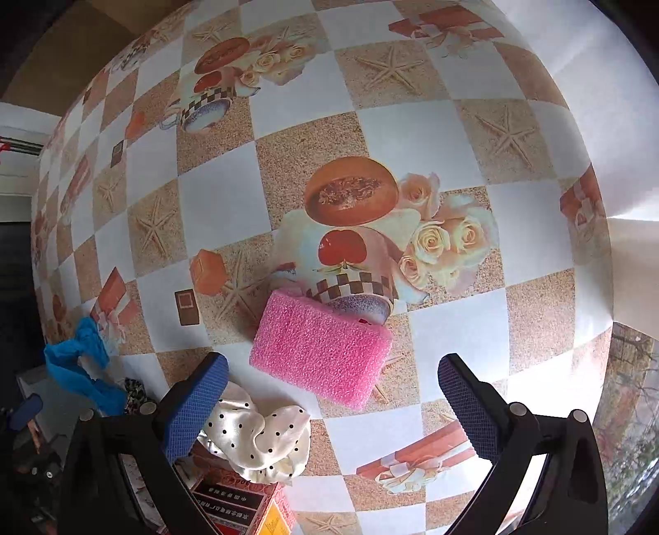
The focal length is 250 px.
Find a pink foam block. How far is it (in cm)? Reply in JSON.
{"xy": [333, 355], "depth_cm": 12.4}
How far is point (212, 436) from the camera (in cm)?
12.0
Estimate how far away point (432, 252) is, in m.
0.135
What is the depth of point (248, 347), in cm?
15.6
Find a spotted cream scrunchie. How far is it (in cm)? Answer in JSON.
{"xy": [266, 450], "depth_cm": 11.9}
